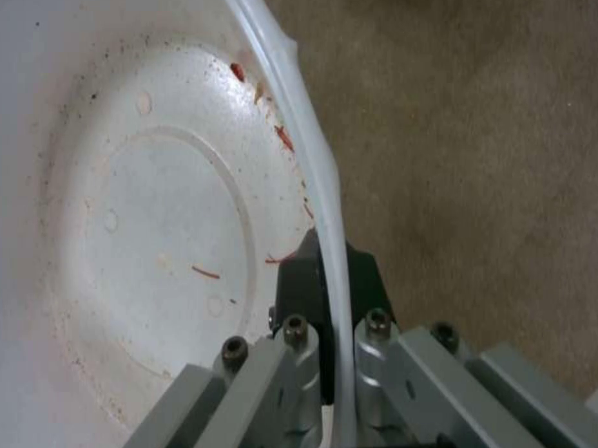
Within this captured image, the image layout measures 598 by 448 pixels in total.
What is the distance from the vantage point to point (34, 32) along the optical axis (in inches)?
6.23

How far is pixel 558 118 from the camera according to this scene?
552 millimetres

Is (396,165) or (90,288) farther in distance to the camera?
(396,165)

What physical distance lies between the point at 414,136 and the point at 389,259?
0.690 feet

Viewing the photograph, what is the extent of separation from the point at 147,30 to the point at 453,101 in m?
0.59

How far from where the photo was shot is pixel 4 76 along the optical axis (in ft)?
0.54

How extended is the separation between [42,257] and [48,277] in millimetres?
11

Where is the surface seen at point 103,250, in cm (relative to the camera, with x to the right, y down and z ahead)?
(-12.5, 1.2, 19.9)

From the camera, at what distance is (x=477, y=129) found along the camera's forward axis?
60.0cm

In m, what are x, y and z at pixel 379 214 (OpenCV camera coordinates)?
(0.181, -0.017, 0.704)

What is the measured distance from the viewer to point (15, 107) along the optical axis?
172 millimetres

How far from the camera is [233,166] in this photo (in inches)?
6.90

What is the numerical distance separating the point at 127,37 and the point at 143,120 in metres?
0.03

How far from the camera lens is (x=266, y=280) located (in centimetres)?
18.0

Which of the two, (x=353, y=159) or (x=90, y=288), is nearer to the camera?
(x=90, y=288)

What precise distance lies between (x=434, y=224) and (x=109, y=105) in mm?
624

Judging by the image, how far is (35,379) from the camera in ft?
0.63

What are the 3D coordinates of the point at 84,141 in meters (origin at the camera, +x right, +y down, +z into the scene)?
(-0.133, -0.038, 0.191)

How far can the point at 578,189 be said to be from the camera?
0.56 m

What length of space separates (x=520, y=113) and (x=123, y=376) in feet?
2.21

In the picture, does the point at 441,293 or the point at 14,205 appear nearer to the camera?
the point at 14,205
